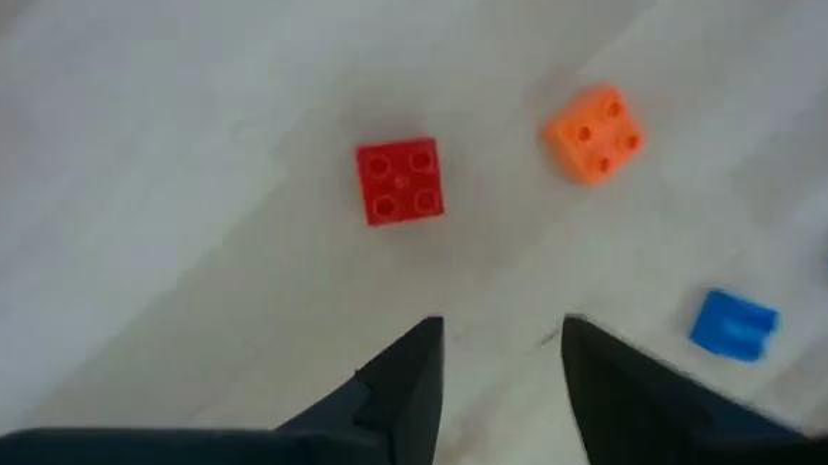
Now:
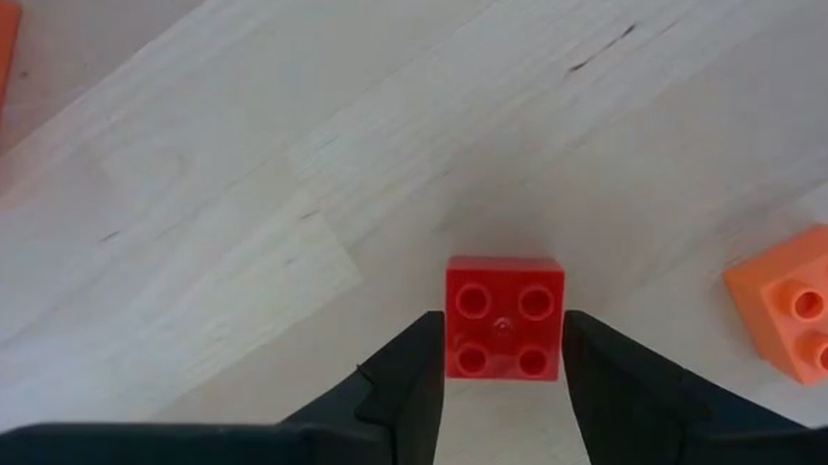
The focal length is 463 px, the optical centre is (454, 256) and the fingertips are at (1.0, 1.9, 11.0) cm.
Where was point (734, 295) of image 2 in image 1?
[546, 139]
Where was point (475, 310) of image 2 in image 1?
[380, 172]
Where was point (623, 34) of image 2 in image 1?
out of view
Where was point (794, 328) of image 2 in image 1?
[580, 152]
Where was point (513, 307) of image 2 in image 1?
[406, 166]
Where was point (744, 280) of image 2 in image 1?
[550, 128]
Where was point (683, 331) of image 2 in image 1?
[519, 169]
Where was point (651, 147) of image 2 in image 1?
[481, 44]
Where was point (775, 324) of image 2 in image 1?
[570, 152]
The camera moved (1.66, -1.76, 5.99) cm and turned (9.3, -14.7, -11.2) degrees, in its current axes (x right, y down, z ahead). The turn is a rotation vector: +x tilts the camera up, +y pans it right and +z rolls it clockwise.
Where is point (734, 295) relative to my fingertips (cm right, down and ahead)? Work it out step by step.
In image 1: (546, 139)
Lens distortion: small
Without the rotation = (546, 139) rotated by (-9.3, 14.7, 11.2) degrees = (690, 243)
Disparity in y = 243 - 295 = -52 px
Pixels from centre = 243 - 256 = -13 px
Depth = (focal length * move down - pixels from centre * move ahead) / disparity = (463 * (-1.76) - (-13) * 5.99) / (-52) = (-814.88 - (-77.87)) / (-52) = -737.01 / (-52) = 14.2 cm
Right of the camera = (x - centre x) * depth / focal length = (734 - 454) * 14.2 / 463 = 8.6 cm
Down from the camera = (y - centre y) * depth / focal length = (295 - 256) * 14.2 / 463 = 1.2 cm
Offset = (right, down, depth) - fingertips = (8.6, 1.2, 14.2) - (1.0, 1.9, 11.0) = (7.6, -0.7, 3.2) cm
Would the fingertips close on that exact spot? no
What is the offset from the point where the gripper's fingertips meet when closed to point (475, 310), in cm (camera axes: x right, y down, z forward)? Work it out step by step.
In image 1: (380, 172)
Lens distortion: small
Without the rotation = (380, 172) rotated by (-9.3, 14.7, 11.2) degrees = (509, 247)
Disparity in y = 247 - 310 = -63 px
Pixels from centre = 247 - 256 = -9 px
Depth = (focal length * move down - pixels from centre * move ahead) / disparity = (463 * (-1.76) - (-9) * 5.99) / (-63) = (-814.88 - (-53.91)) / (-63) = -760.97 / (-63) = 12.1 cm
Right of the camera = (x - centre x) * depth / focal length = (475 - 454) * 12.1 / 463 = 0.5 cm
Down from the camera = (y - centre y) * depth / focal length = (310 - 256) * 12.1 / 463 = 1.4 cm
Offset = (right, down, depth) - fingertips = (0.5, 1.4, 12.1) - (1.0, 1.9, 11.0) = (-0.5, -0.5, 1.1) cm
Would the fingertips close on that exact spot? maybe
